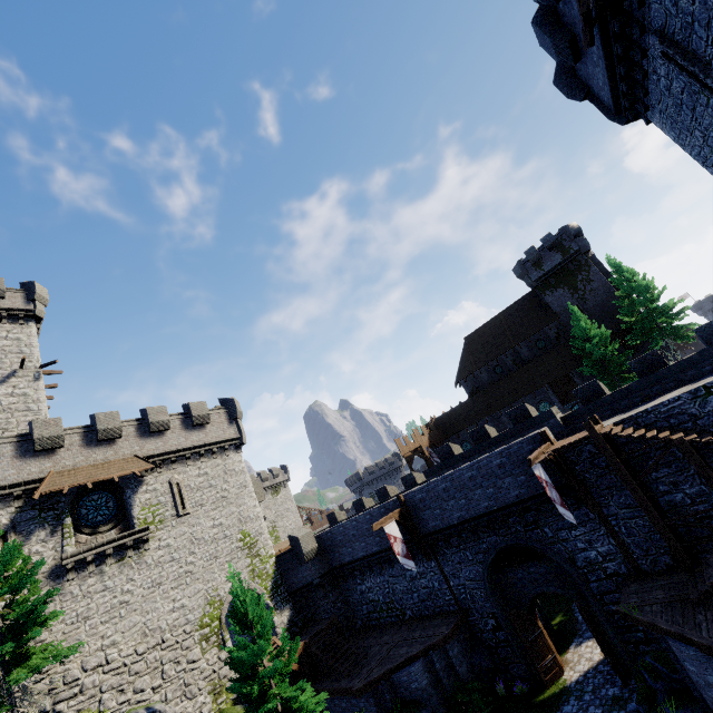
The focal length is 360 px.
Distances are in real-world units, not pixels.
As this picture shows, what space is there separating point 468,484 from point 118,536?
20174 mm

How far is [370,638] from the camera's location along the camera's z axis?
23.1 m

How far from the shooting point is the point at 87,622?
59.7 ft

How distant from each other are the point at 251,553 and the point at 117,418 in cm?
1298

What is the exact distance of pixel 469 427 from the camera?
46094 mm

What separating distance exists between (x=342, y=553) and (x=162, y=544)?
12132mm

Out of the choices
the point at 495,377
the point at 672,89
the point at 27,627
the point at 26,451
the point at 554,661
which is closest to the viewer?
the point at 672,89

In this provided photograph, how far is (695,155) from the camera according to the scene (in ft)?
39.4

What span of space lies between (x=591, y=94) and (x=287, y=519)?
6663 cm

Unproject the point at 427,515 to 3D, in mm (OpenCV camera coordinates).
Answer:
(4313, 9679, 21734)

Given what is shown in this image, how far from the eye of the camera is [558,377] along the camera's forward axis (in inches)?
1535

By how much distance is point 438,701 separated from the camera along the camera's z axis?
17.6m

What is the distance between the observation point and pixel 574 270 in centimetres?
4091

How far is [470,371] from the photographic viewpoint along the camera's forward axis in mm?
48594

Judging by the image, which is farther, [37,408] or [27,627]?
[37,408]

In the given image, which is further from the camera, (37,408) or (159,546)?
(37,408)

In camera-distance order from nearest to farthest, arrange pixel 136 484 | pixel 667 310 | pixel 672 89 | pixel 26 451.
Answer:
pixel 672 89 < pixel 26 451 < pixel 136 484 < pixel 667 310

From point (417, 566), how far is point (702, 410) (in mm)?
17268

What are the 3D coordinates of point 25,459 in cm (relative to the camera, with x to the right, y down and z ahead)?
(-1840, 572, 1980)

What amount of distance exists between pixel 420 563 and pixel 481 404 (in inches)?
1052

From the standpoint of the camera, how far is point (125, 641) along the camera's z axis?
1872 centimetres

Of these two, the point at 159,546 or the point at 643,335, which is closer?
the point at 159,546

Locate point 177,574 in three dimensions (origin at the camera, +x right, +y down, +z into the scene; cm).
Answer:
(-1091, 1329, 2175)
